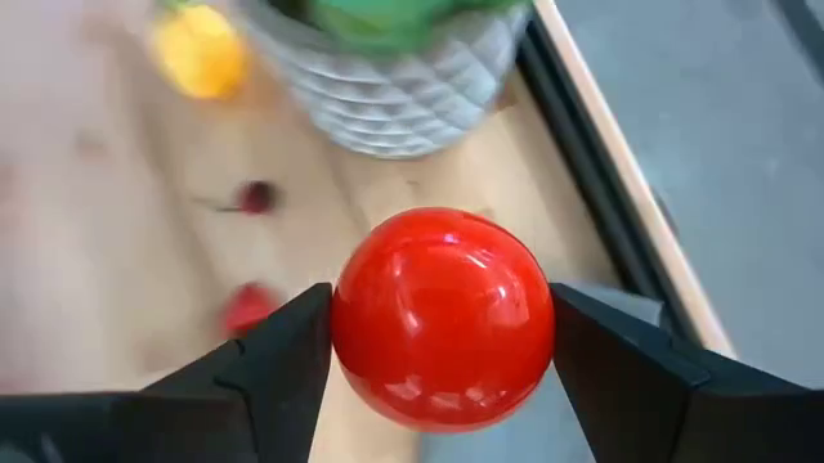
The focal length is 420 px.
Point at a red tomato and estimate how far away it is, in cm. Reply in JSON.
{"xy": [442, 319], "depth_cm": 8.7}
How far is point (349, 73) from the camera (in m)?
0.155
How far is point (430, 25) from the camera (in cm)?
13.4
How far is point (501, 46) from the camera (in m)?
0.170
